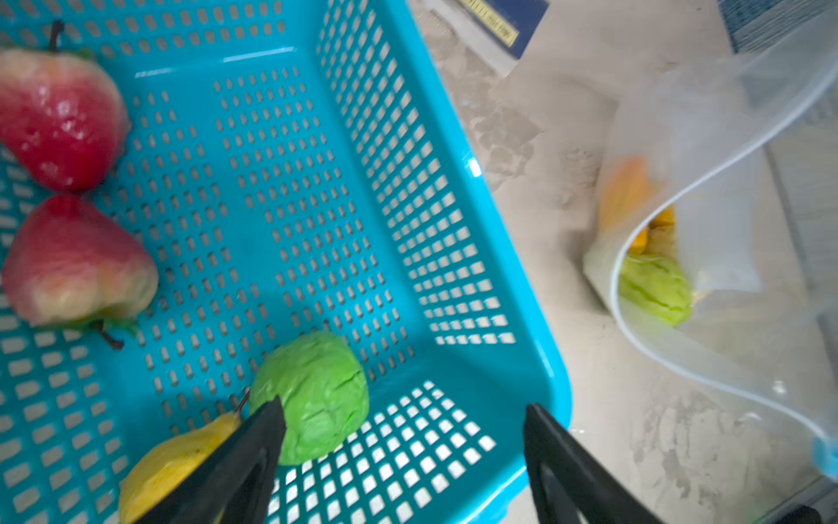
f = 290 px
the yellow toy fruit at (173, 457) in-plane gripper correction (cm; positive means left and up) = [12, -7]
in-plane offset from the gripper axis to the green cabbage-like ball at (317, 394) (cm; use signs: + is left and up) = [4, -5]
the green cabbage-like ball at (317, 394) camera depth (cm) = 16
